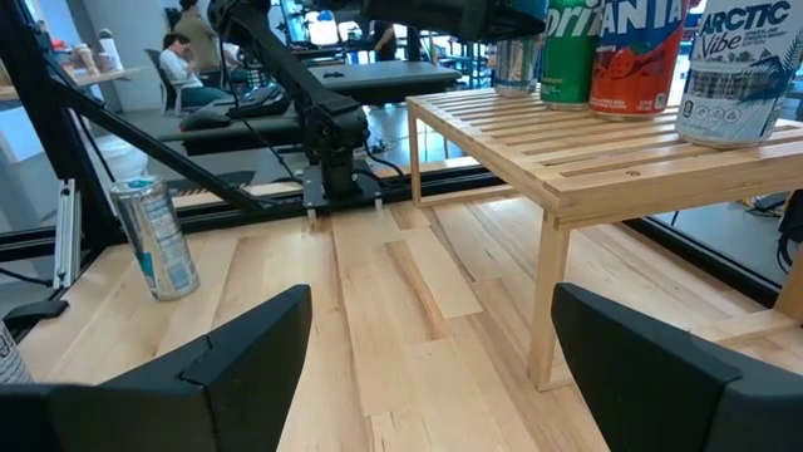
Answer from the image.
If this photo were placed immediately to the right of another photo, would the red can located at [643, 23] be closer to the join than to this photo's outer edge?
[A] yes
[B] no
B
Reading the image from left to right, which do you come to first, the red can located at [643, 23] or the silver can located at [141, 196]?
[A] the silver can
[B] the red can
A
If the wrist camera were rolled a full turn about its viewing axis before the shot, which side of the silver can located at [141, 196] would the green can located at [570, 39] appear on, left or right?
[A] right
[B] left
A
